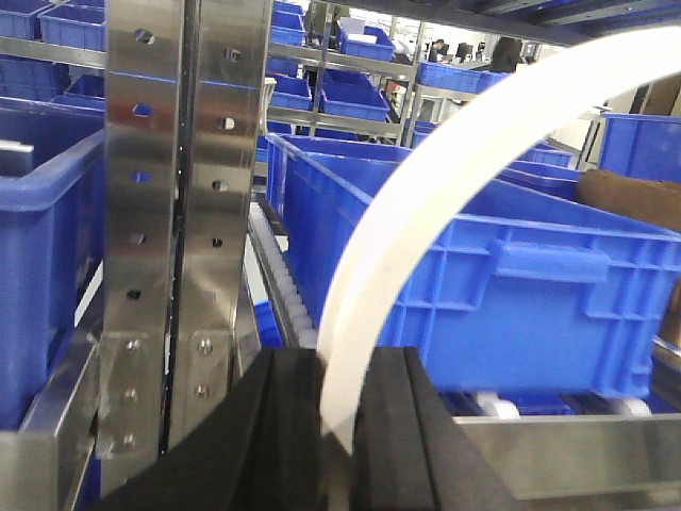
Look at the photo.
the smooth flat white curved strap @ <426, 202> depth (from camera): 3.7 in.
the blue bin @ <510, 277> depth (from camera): 17.5 in.
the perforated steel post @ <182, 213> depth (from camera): 16.7 in.
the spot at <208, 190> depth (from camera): 16.9 in.
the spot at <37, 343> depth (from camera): 14.2 in.
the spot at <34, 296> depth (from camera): 13.7 in.
